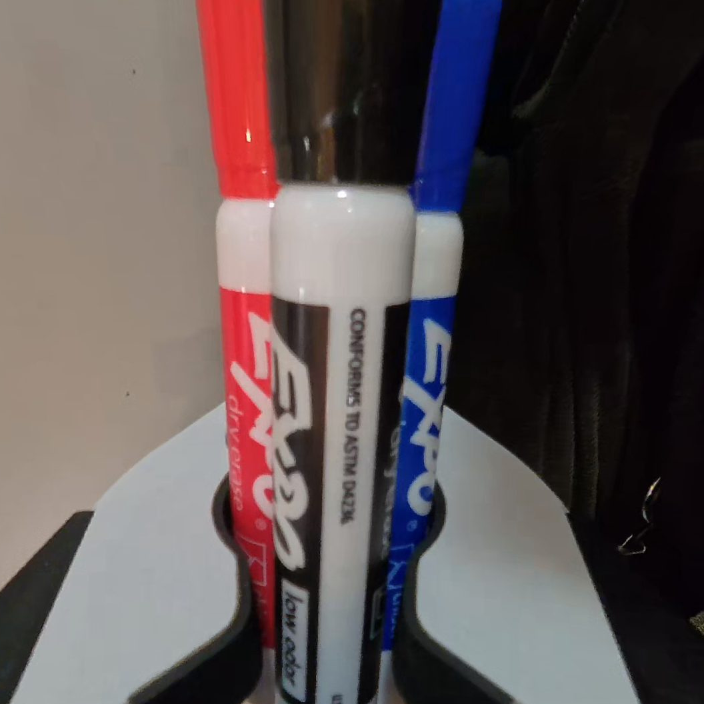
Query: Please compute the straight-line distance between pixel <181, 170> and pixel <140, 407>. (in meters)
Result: Roughly 0.070 m in a straight line.
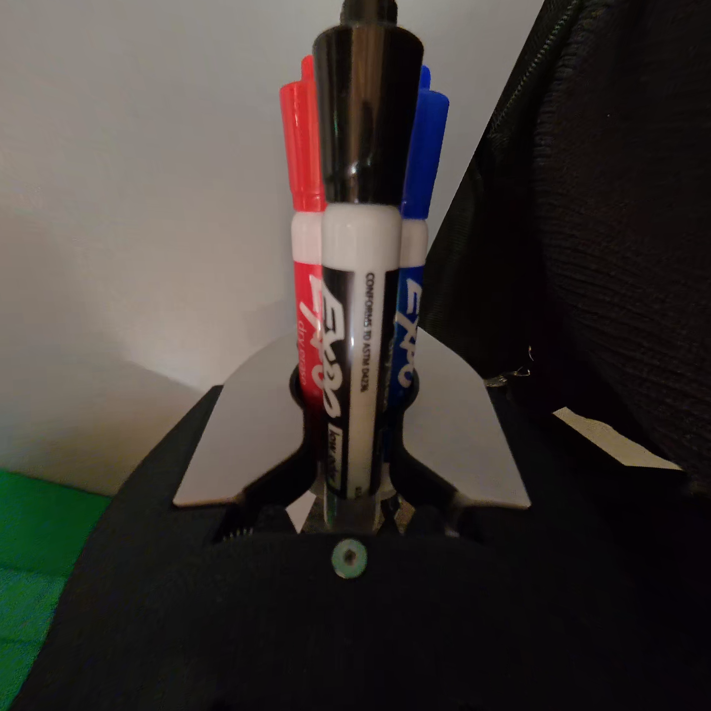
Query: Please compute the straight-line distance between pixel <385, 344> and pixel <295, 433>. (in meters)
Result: Roughly 0.033 m in a straight line.
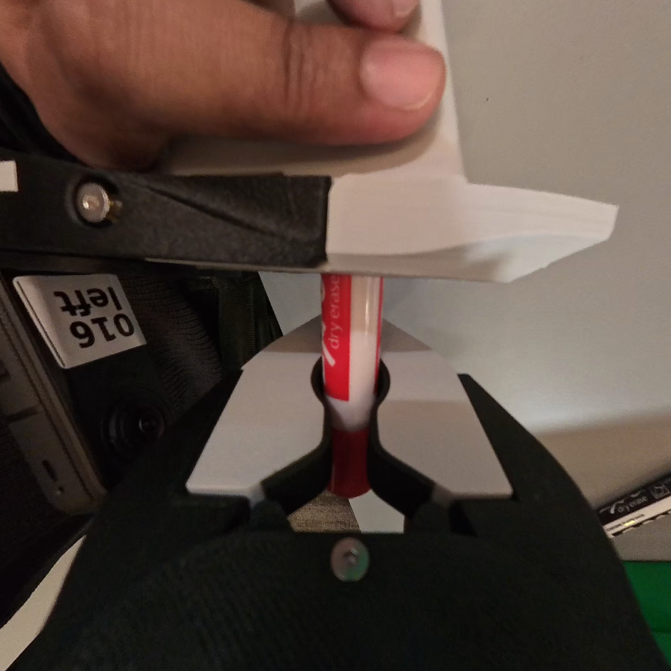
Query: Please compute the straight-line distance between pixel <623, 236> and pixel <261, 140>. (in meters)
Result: Roughly 0.203 m in a straight line.
